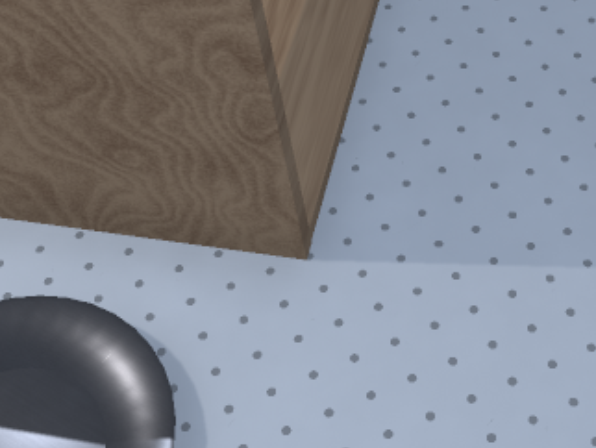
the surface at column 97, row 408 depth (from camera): 59 centimetres
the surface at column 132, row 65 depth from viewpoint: 52 centimetres
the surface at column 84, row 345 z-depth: 61 centimetres
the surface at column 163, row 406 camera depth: 58 centimetres
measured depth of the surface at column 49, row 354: 61 centimetres
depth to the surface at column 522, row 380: 57 centimetres
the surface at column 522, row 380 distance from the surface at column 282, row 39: 28 centimetres
